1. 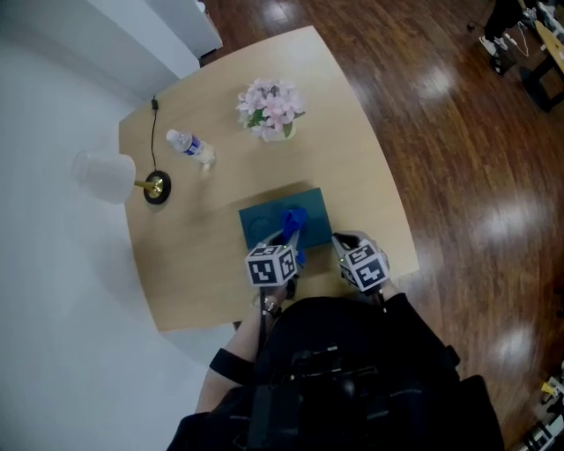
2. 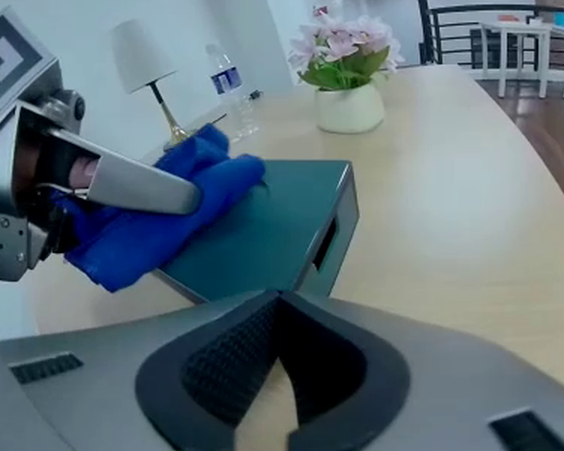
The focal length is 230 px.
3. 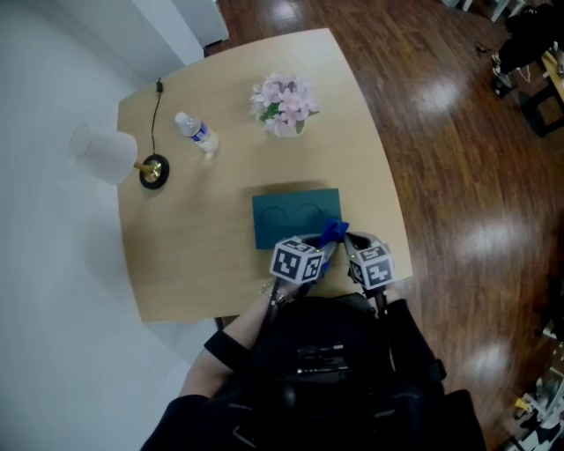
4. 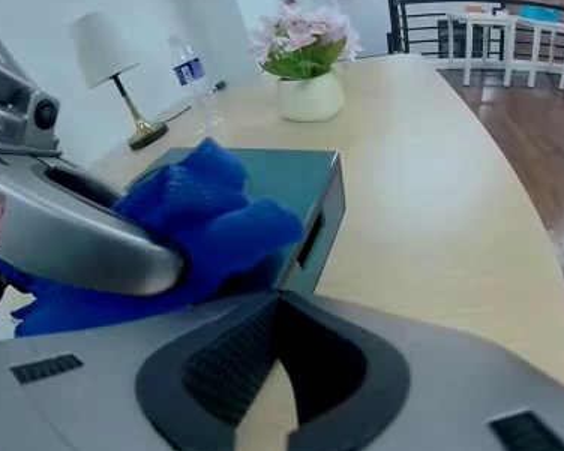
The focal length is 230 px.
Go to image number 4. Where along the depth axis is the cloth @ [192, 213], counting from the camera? Somewhere near 8.7 cm.
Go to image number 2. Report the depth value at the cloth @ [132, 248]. Estimated at 13.3 cm.
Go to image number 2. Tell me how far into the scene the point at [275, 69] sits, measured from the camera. That's 103.8 cm.
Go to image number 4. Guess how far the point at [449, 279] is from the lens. That's 15.1 cm.
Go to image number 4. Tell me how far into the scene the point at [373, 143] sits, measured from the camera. 28.5 cm.
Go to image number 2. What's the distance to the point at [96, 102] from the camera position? Its depth is about 55.2 cm.
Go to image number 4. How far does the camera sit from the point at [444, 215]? It's 18.5 cm away.
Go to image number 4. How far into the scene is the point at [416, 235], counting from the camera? 18.4 cm, roughly.
